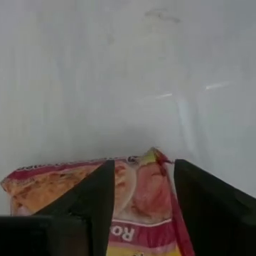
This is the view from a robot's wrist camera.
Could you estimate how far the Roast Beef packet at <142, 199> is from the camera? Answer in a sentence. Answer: The depth is 0.149 m.
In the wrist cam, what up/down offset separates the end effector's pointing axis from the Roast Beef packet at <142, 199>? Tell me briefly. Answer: 0.040 m down in the tool frame.
